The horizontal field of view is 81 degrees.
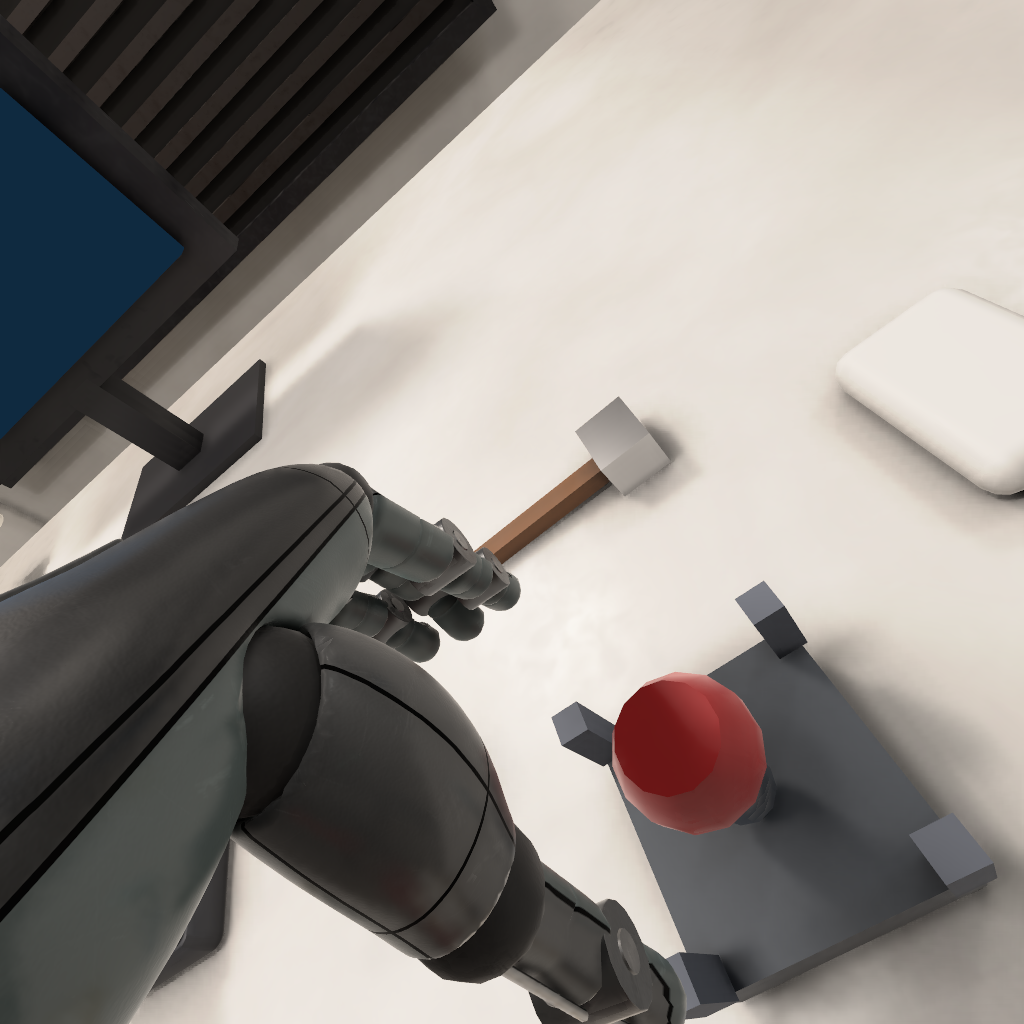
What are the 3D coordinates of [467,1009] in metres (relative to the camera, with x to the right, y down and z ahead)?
(-0.026, 0.287, 0.345)

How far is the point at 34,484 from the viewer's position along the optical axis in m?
2.625

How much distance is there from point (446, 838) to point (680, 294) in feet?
1.875

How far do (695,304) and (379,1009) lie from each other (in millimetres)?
590

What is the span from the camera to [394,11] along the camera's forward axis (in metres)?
1.891

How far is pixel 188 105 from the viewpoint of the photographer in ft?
6.225

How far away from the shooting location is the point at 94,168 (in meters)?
0.803

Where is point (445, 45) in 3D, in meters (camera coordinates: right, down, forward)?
(-0.217, -1.522, 1.948)

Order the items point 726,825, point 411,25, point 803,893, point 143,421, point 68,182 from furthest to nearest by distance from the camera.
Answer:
point 411,25 > point 143,421 > point 68,182 > point 803,893 > point 726,825

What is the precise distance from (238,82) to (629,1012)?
7.981 feet

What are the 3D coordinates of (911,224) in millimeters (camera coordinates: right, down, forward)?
(305, -220, 456)

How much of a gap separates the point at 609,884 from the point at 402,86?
2.353 metres

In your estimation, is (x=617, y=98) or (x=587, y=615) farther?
(x=617, y=98)

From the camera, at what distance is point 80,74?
1.785 metres

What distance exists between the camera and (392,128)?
2.158m

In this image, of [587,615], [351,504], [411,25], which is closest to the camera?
[351,504]

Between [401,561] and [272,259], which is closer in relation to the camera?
[401,561]

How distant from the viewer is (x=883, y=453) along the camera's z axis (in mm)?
375

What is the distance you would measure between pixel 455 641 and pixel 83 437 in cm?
275.3

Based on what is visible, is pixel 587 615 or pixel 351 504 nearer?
pixel 351 504

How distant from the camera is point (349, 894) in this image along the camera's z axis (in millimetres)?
86

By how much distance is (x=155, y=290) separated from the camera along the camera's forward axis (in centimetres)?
91.5

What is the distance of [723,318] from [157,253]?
2.604 ft
